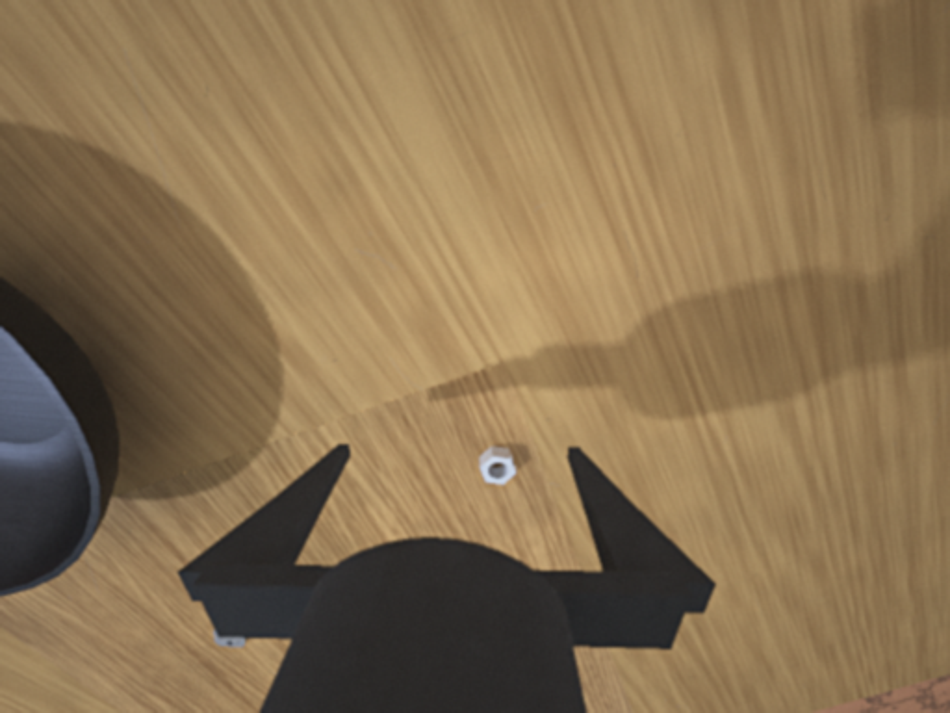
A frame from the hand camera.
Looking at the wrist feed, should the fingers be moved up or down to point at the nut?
down
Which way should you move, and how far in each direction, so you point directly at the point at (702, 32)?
right 8.3 cm; up 14.4 cm
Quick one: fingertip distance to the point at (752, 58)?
17.6 cm
